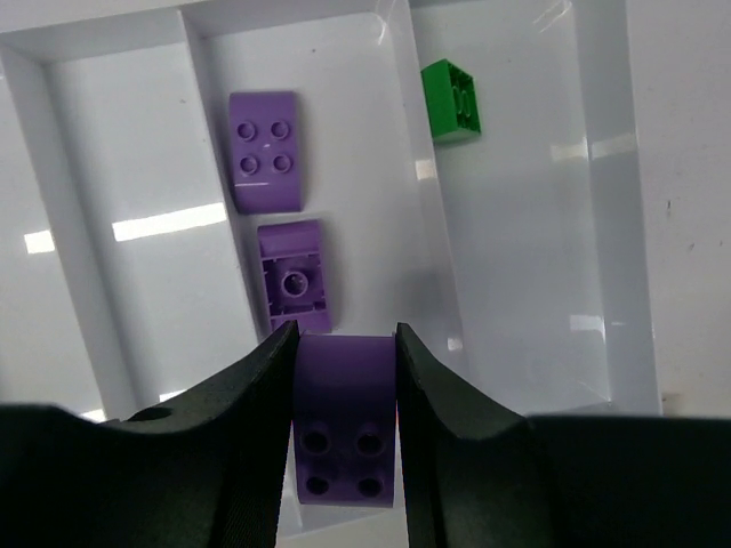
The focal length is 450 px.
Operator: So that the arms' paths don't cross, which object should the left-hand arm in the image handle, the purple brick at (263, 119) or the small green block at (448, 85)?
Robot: The purple brick.
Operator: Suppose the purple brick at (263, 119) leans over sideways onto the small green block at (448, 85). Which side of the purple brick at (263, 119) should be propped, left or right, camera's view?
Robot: Right.
